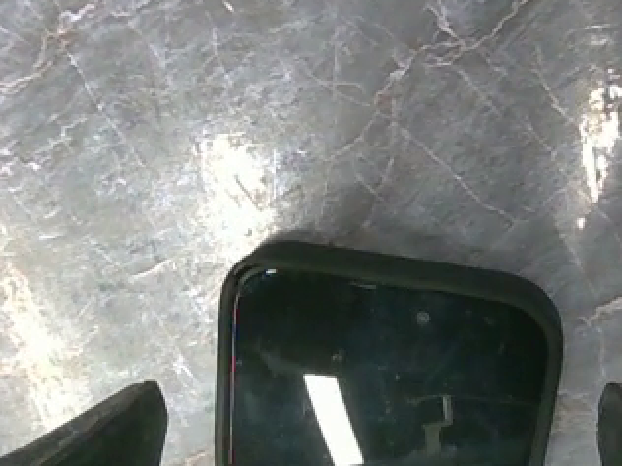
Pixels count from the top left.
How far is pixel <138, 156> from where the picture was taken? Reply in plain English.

Maybe 18 cm.

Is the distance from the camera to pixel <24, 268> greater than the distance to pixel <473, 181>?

Yes

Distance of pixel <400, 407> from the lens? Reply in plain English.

Its depth is about 17 cm.

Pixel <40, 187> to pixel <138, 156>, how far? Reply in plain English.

About 3 cm, straight-line.

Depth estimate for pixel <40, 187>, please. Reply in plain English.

19 cm from the camera.

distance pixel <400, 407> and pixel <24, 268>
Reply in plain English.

About 10 cm, straight-line.

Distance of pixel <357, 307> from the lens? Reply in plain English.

Its depth is about 16 cm.

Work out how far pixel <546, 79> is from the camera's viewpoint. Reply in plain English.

It's roughly 15 cm from the lens.

